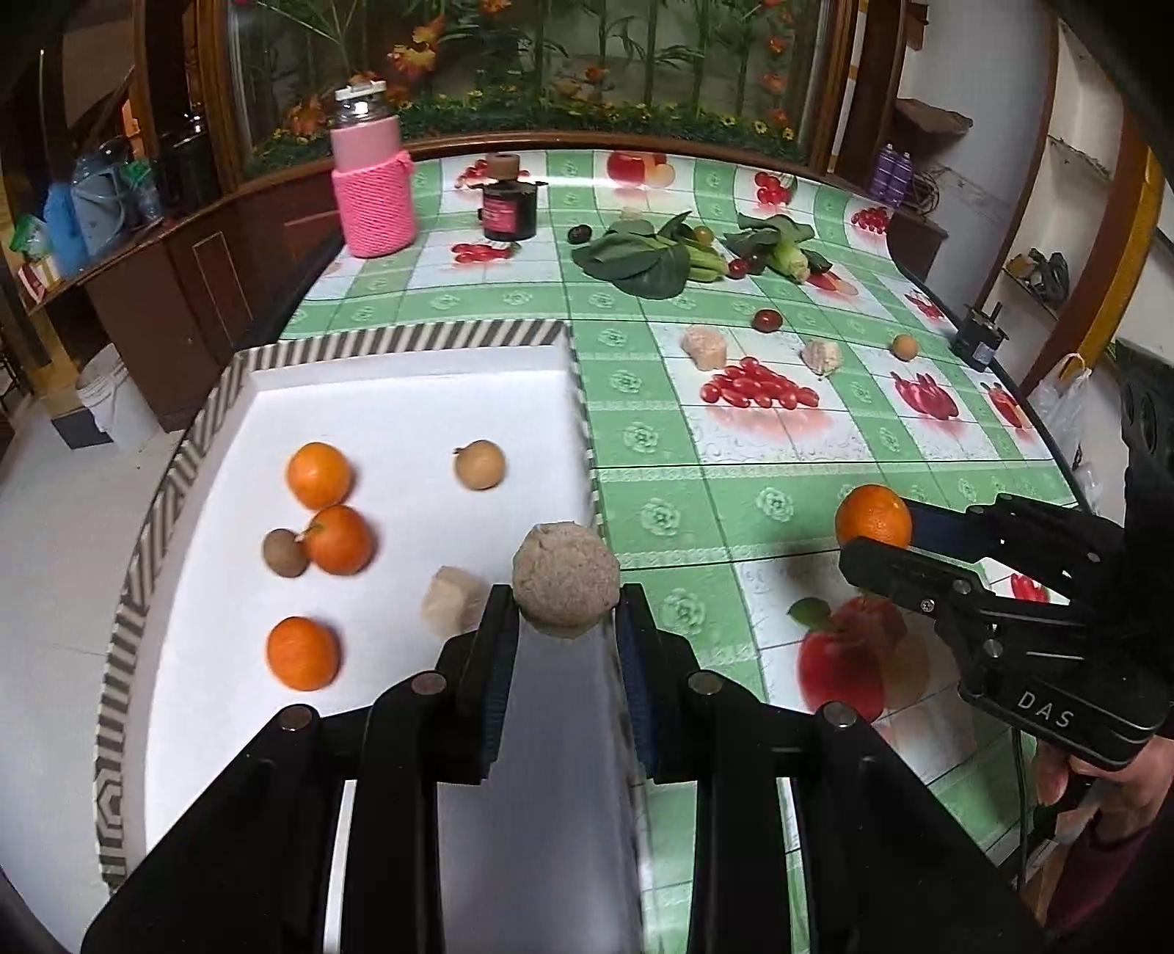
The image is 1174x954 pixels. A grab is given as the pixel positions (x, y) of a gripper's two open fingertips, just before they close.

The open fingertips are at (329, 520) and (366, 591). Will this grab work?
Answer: Yes

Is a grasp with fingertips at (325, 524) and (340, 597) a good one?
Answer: Yes

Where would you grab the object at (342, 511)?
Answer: [[311, 595], [382, 512]]

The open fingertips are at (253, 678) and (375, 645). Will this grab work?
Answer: Yes

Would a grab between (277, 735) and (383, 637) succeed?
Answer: No

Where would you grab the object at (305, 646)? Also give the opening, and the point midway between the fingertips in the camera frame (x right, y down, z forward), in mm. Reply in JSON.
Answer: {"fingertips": [[282, 712], [339, 611]], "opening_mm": 53, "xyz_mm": [-106, 75, 156]}

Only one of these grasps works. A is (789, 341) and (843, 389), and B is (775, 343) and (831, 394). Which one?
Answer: A

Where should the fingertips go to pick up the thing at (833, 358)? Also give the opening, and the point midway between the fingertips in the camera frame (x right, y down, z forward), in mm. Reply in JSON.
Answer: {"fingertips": [[783, 348], [853, 383]], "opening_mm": 63, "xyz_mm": [195, -89, 301]}

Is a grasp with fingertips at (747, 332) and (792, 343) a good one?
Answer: No

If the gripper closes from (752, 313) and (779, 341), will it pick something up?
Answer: Yes

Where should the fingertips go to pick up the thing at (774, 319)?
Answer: [[743, 321], [787, 331]]

